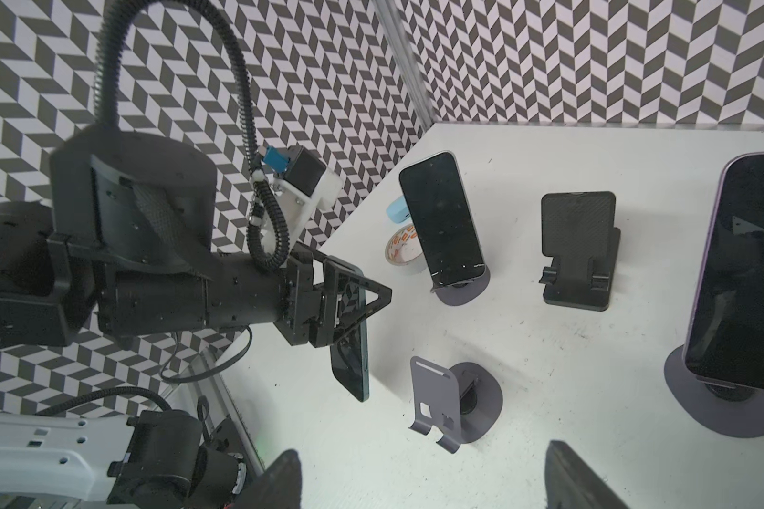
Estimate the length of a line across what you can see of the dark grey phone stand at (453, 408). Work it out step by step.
True size ~ 10.2 cm
Opposite edges: (449, 452), (458, 363)
Size in the image = sqrt((458 - 449)**2 + (452 - 363)**2) = 89 px
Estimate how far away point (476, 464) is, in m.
0.32
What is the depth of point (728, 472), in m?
0.24
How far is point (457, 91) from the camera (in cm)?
69.7
